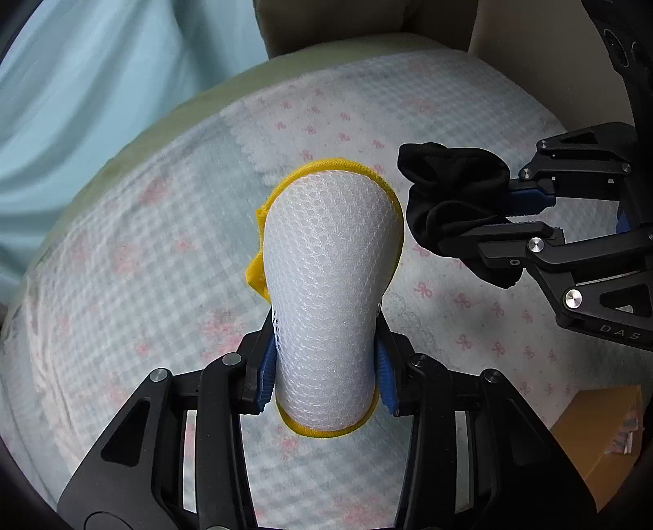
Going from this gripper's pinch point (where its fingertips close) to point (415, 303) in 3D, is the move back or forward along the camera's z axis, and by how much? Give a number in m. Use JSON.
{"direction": "forward", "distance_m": 0.061}

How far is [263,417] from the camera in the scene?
163mm

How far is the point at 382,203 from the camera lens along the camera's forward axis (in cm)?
9.8

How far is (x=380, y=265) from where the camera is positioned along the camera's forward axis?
9.7cm

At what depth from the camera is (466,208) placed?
10.6 cm

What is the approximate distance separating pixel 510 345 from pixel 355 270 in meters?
0.192

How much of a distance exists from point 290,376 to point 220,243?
164 millimetres

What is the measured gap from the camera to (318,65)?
31.5 centimetres

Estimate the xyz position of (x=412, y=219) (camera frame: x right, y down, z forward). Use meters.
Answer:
(0.043, -0.016, 0.121)

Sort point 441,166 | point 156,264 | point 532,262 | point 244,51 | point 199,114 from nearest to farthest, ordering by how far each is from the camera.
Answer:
point 532,262, point 441,166, point 156,264, point 199,114, point 244,51

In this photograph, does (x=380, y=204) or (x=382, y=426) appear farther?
(x=382, y=426)

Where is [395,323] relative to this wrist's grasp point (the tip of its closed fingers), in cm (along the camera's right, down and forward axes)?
(5.5, 2.2, 5.7)

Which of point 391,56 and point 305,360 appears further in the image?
point 391,56

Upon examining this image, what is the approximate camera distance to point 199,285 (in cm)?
20.3

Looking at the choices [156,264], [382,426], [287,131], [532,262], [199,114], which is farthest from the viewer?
[199,114]

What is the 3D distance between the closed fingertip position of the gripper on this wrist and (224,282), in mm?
114

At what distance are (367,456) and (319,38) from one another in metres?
0.637

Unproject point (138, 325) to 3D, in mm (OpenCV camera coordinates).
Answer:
(-185, 73, 190)

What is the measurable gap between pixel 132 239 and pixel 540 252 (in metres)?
0.340

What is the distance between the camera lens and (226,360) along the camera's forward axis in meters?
0.077

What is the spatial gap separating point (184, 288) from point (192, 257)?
3.1 centimetres

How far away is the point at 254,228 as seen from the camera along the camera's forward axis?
221 millimetres

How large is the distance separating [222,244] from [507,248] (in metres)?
0.215

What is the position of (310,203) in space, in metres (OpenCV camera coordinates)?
(-0.006, -0.018, 0.095)

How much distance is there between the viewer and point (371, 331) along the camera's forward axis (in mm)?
93

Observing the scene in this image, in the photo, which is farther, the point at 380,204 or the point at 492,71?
the point at 492,71

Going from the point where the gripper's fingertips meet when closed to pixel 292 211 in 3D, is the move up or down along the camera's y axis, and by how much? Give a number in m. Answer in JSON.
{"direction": "up", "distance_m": 0.050}
